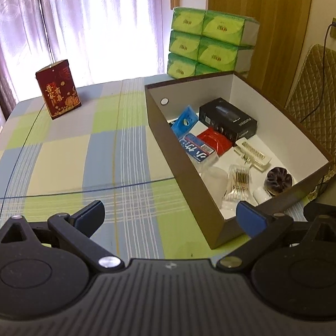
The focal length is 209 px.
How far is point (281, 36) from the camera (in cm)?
68.9
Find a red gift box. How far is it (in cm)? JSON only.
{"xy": [58, 90], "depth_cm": 50.5}
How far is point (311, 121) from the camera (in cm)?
73.5
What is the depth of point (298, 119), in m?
0.805
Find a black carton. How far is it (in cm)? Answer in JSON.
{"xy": [228, 120], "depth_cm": 46.4}
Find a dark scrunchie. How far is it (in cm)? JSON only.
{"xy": [279, 180], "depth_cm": 36.1}
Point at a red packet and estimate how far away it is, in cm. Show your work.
Location: (215, 140)
Edge pixels: (204, 130), (227, 150)
Size in pixels = sqrt((227 - 204)^2 + (150 - 130)^2) = 30 px
Real size ≈ 7.1 cm
Distance = focal length * real size / size in pixels = 209 * 7.1 / 30 = 49.5 cm
